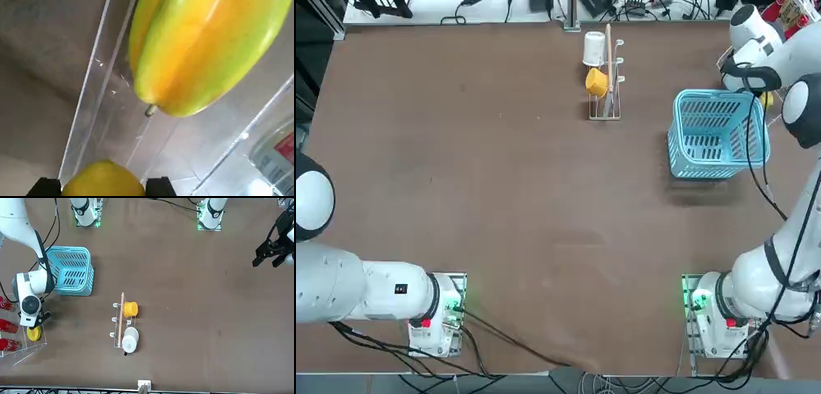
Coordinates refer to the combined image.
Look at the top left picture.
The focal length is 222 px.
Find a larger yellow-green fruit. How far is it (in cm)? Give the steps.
Position in the image: (208, 38)
Edges: (128, 45), (270, 45)
Size in the image = 270 - 128 = 142 px
Actual size ≈ 6.6 cm
Distance from the camera = focal length * actual size / size in the image = 222 * 6.6 / 142 = 10.3 cm
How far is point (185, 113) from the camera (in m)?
0.124
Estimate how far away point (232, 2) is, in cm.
9.1
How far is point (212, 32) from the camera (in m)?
0.097
